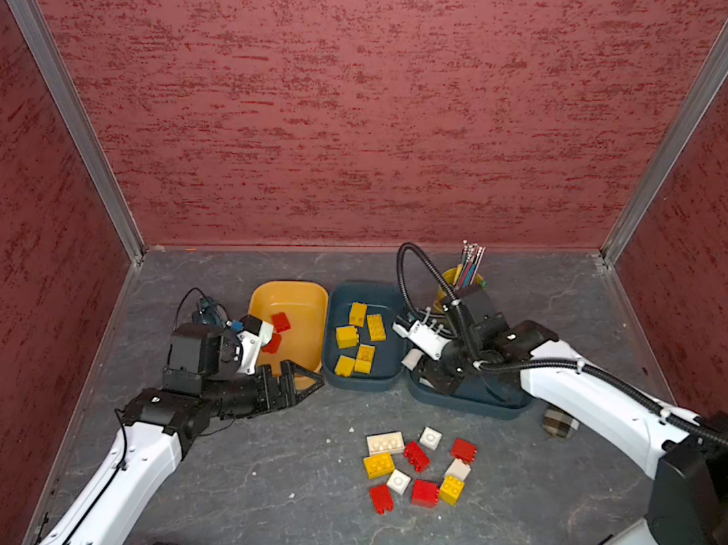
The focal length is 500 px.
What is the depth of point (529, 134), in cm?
103.4
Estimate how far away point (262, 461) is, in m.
0.899
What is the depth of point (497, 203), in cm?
116.8
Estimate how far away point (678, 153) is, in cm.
104.0
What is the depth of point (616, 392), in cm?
51.9
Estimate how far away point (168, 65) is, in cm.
92.2
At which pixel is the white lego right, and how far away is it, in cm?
(458, 468), 88.2 cm
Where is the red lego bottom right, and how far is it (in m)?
(426, 496), 0.849 m
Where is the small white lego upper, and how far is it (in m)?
(429, 437), 0.925 m
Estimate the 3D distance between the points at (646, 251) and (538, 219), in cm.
25.4
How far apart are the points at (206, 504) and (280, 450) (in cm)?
15.2
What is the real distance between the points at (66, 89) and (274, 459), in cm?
79.6
